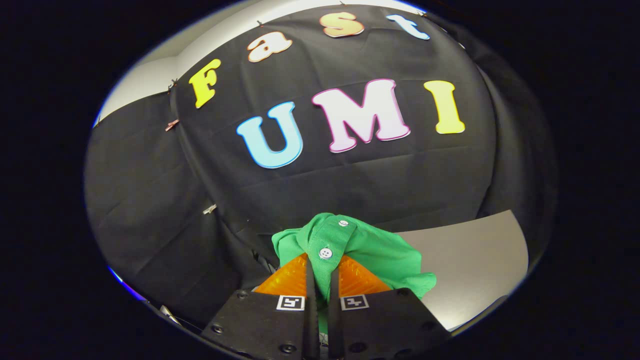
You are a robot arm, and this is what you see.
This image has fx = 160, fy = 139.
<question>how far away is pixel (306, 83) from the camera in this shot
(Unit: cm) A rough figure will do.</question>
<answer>56</answer>
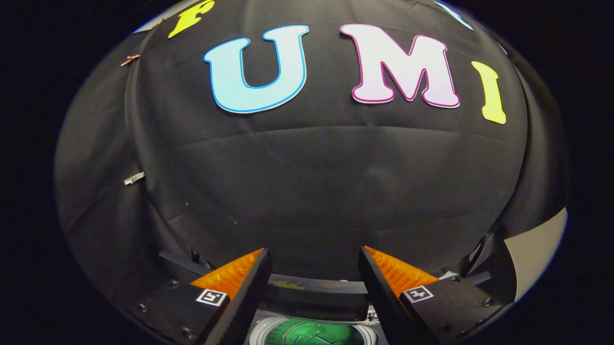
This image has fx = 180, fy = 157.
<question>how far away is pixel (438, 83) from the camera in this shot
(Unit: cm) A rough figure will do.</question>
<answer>35</answer>
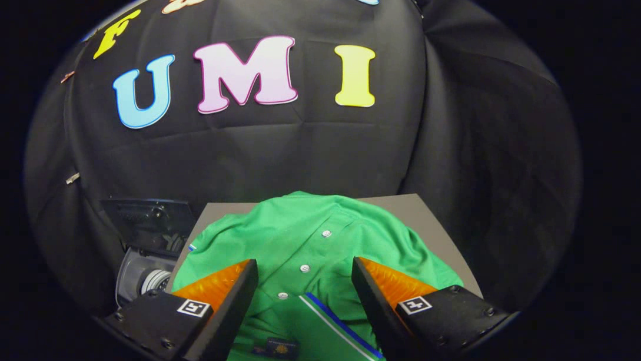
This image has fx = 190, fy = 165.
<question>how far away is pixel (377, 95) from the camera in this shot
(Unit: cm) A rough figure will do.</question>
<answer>65</answer>
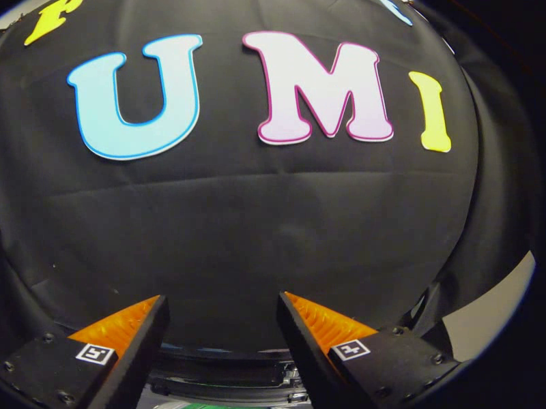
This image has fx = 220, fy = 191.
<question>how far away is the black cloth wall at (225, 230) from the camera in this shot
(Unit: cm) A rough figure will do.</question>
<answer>48</answer>
